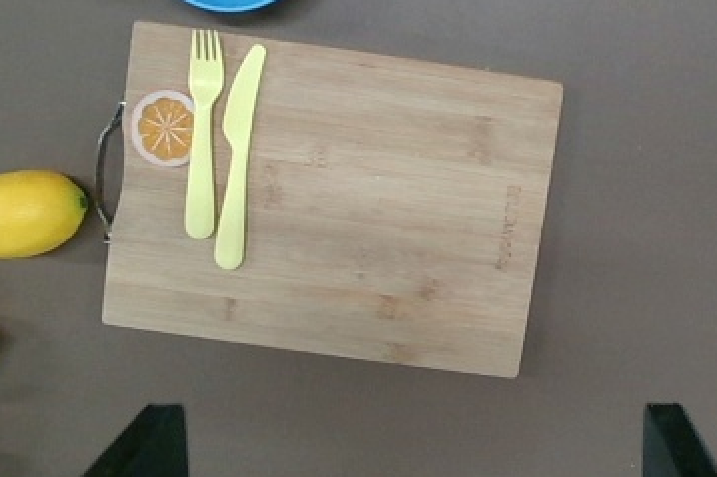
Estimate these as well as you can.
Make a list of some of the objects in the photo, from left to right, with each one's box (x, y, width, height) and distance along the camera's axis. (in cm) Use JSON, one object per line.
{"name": "wooden cutting board", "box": [104, 22, 459, 355], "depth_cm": 59.6}
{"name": "yellow fork", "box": [184, 30, 40, 209], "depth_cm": 57.9}
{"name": "yellow knife", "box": [214, 44, 52, 225], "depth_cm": 58.3}

